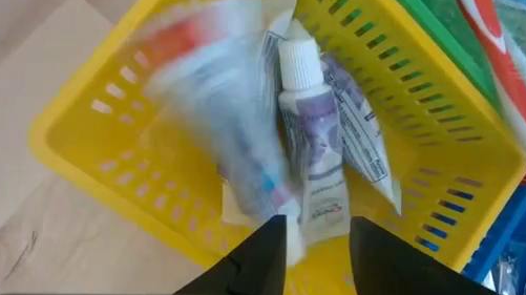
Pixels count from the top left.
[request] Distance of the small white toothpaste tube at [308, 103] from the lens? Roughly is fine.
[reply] 14 centimetres.
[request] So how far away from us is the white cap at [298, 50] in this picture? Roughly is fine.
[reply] 13 centimetres.
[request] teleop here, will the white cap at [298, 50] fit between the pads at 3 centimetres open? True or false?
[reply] True.
